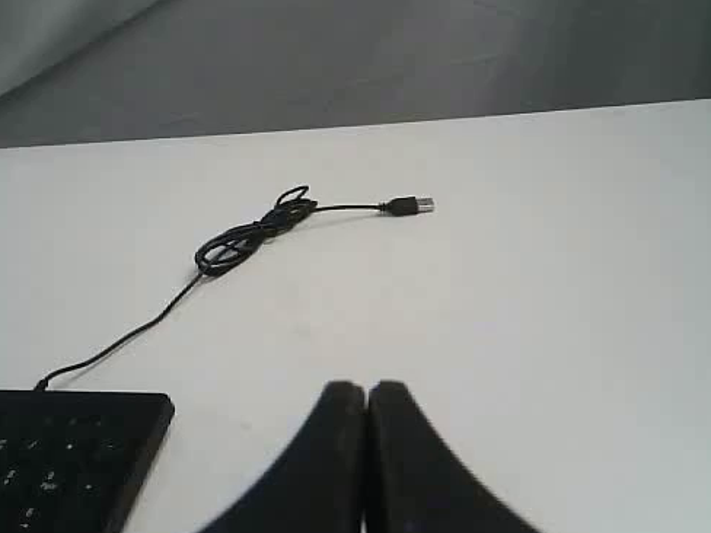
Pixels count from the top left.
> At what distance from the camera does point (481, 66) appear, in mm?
1050 millimeters
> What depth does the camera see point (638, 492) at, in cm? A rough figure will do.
31 centimeters
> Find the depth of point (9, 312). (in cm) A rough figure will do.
48 centimeters
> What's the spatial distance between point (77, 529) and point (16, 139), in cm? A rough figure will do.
99 centimeters
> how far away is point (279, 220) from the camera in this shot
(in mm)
528 millimeters
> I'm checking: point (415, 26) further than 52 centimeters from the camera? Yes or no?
yes
